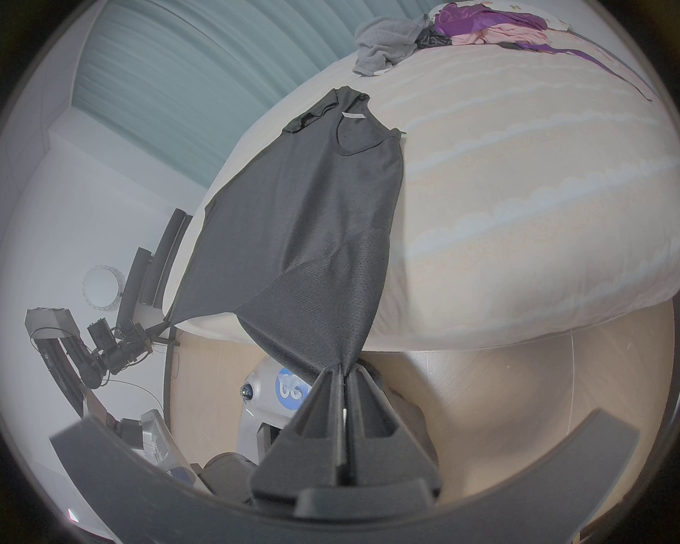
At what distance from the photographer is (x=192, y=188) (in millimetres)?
1904

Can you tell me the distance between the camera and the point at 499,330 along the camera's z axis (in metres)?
0.105

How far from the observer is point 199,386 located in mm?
1077

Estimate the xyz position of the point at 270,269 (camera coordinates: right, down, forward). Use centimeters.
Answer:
(-8.3, -0.4, 21.0)

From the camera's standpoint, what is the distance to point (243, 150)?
2.261 ft

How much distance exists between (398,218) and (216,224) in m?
0.465

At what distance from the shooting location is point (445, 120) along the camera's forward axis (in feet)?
0.465

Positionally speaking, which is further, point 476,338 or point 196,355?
point 196,355

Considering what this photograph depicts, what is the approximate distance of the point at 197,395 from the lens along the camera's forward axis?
106.6cm

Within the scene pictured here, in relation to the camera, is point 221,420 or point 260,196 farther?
point 221,420

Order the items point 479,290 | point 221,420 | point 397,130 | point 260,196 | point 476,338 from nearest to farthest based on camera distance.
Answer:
point 479,290 → point 476,338 → point 397,130 → point 260,196 → point 221,420

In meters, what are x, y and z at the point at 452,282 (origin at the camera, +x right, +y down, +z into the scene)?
(0.071, 0.006, 0.105)

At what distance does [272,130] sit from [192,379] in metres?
1.883

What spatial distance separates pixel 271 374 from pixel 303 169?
0.411m

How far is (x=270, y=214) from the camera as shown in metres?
0.251

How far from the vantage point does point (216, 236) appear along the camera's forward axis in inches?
14.84

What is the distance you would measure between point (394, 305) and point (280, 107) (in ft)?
3.661

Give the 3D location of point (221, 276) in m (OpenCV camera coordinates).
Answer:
(-0.204, 0.007, 0.284)

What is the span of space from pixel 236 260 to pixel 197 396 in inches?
64.10

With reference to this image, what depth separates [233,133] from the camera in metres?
1.388

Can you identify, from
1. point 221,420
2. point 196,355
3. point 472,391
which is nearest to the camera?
point 472,391

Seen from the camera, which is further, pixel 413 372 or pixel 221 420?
pixel 221 420

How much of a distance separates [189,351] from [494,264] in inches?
84.41
